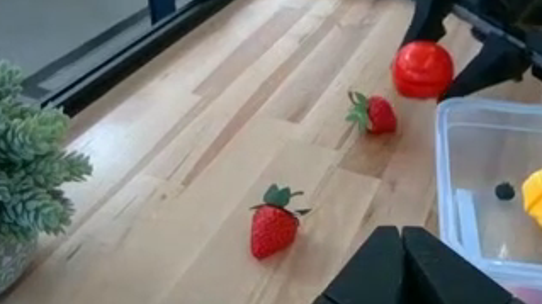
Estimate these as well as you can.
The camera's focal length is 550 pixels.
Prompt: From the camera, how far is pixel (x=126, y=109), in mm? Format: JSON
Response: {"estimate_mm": 520}

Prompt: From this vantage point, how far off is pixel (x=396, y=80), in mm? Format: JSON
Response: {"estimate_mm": 471}

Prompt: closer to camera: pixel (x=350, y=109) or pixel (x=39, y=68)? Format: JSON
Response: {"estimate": "pixel (x=350, y=109)"}

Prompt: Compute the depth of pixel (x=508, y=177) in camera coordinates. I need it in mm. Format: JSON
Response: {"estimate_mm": 428}

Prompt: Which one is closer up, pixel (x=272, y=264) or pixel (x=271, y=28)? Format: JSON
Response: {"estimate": "pixel (x=272, y=264)"}

